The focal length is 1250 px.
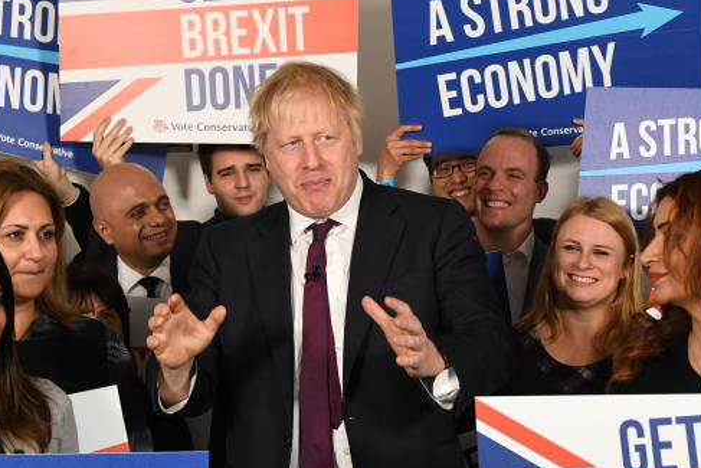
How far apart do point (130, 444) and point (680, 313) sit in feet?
4.50

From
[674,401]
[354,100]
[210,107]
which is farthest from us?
[210,107]

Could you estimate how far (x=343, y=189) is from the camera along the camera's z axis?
8.57ft

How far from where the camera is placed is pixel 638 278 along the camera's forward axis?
3354 millimetres

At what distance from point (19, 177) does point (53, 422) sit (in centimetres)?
74

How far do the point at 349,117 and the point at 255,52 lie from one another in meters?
1.62

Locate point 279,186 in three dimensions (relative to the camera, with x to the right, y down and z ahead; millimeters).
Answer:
(-149, -100, 2643)

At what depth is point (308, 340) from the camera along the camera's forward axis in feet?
8.39

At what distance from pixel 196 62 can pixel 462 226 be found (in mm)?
1787

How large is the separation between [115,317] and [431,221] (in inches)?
45.8

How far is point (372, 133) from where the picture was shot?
4.95 m

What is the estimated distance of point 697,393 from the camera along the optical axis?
225 cm

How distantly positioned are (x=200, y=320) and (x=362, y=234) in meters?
0.39

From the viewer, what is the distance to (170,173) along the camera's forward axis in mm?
4882

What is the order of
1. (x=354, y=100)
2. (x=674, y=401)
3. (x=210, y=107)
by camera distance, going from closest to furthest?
1. (x=674, y=401)
2. (x=354, y=100)
3. (x=210, y=107)

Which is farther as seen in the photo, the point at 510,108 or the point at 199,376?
the point at 510,108

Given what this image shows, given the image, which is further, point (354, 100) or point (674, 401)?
point (354, 100)

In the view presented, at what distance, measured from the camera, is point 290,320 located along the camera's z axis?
2589 millimetres

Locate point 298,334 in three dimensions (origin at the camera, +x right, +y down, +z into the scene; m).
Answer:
(-0.11, 0.21, 2.59)

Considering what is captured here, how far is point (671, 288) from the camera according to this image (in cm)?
234

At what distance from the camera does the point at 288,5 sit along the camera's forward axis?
419 centimetres

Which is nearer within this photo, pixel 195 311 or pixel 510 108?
pixel 195 311

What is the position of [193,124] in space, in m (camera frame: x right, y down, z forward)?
(-0.52, -0.36, 4.15)
